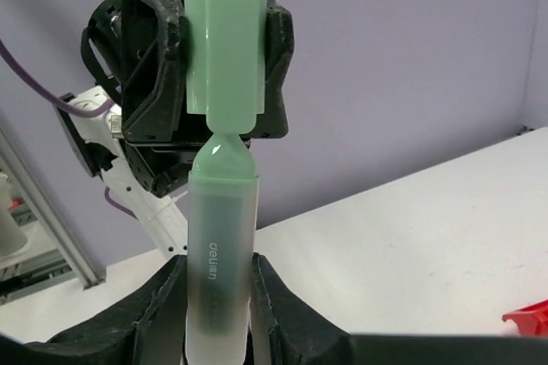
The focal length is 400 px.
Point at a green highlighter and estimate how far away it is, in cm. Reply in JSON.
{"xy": [223, 4], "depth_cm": 11.0}
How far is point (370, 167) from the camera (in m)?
0.856
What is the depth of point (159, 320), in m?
0.091
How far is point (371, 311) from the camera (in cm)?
58.3
